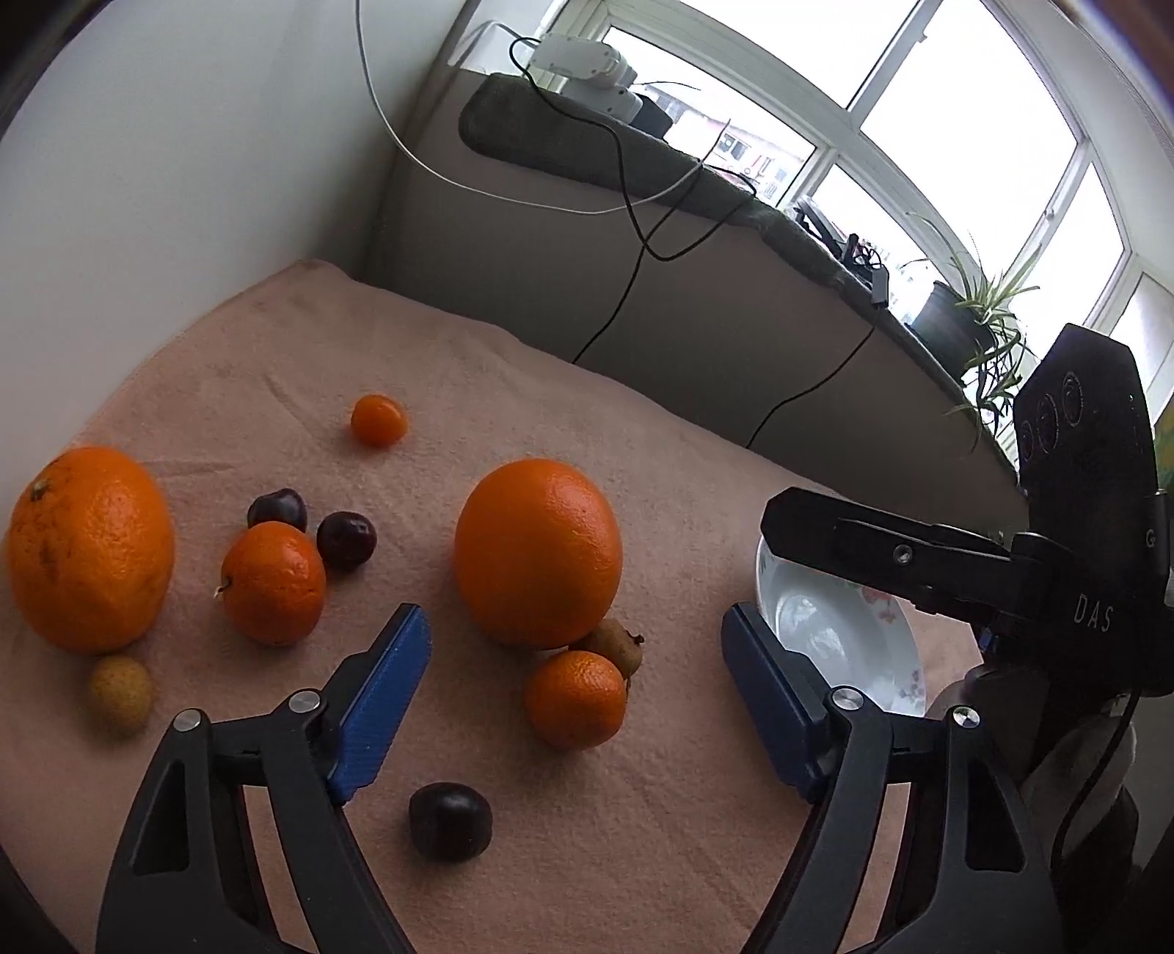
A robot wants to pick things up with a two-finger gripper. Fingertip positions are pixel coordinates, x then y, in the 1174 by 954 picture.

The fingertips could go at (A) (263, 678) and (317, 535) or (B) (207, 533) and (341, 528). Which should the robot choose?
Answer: A

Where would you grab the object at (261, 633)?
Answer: [[197, 613], [351, 578]]

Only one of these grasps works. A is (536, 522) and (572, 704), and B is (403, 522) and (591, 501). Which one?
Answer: B

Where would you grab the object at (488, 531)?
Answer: [[455, 625], [628, 587]]

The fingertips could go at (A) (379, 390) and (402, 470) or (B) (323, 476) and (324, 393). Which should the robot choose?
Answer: A

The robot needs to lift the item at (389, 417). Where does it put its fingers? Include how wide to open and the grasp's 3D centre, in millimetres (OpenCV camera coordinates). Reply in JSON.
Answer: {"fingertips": [[332, 423], [423, 432]], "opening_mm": 47, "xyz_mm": [-99, -30, 206]}

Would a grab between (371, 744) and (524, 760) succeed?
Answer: No

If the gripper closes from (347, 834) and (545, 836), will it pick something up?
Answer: Yes

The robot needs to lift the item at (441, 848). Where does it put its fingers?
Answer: [[448, 752], [451, 891]]

